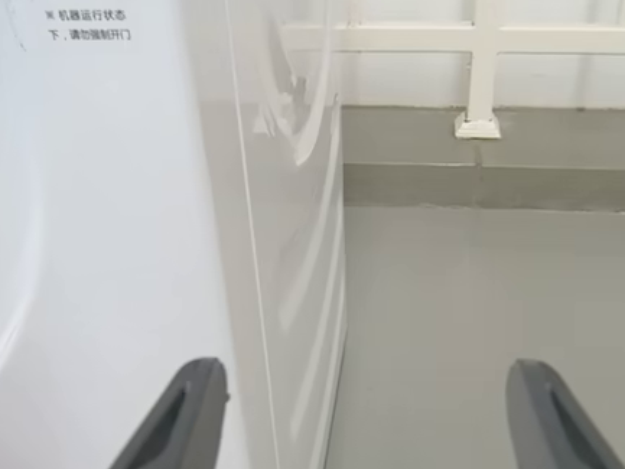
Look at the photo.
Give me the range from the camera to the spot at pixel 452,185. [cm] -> It's 116.3 cm away.
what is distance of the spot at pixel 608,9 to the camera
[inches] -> Approximately 47.5 in.
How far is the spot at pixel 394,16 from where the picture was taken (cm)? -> Roughly 126.0 cm.
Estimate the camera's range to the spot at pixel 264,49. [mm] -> Estimated at 376 mm.
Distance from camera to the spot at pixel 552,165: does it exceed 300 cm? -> Nope
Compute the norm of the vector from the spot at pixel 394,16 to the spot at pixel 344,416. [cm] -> Somewhere around 77.1 cm.
